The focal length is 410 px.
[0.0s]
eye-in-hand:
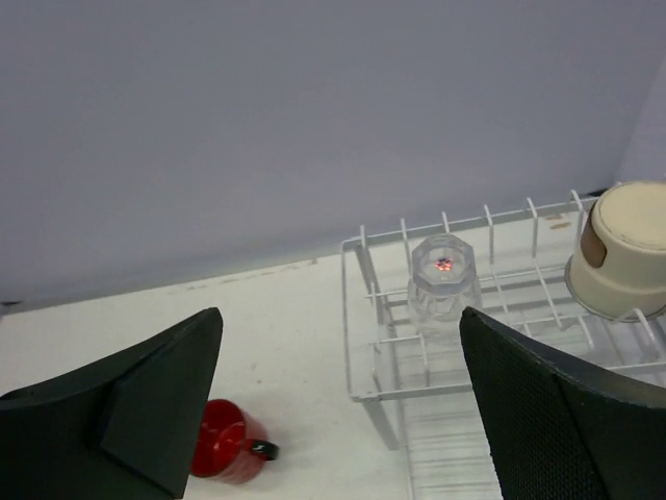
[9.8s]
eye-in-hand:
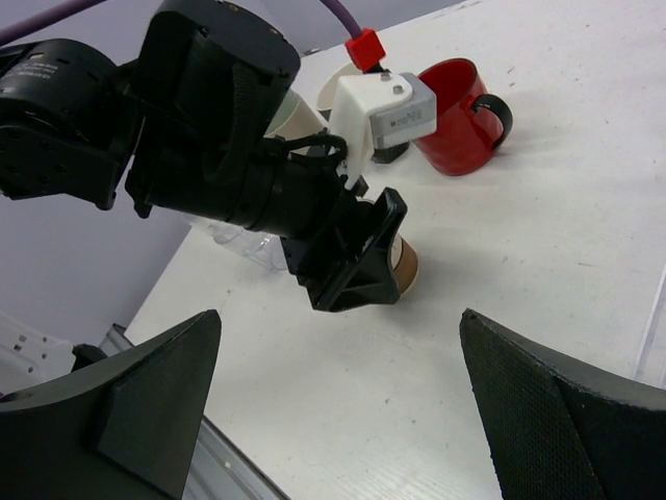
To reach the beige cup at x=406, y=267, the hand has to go right.
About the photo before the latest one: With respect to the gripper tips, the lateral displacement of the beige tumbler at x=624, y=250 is one hundred eighty-six millimetres right.
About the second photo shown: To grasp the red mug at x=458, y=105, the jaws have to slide right.
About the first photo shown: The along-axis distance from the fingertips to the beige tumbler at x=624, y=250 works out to ninety-one millimetres.
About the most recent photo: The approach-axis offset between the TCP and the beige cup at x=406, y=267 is one hundred sixty millimetres.
